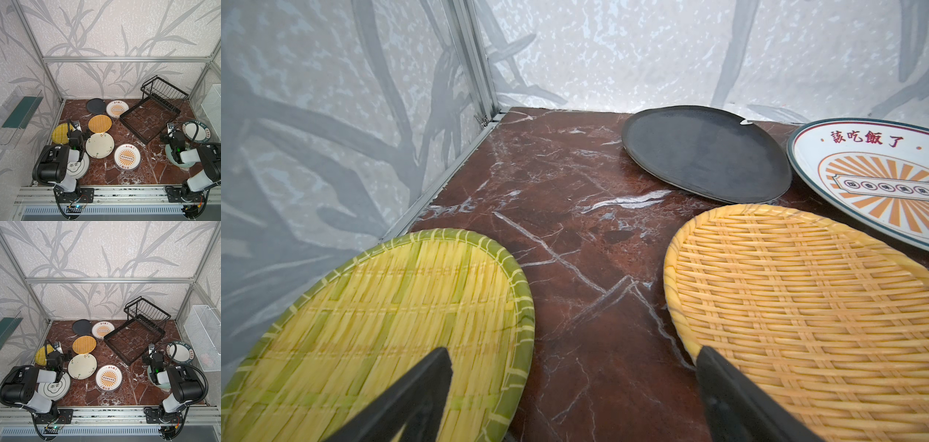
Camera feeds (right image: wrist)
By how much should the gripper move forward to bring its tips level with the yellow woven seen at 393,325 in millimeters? 63
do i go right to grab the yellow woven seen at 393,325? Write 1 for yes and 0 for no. 0
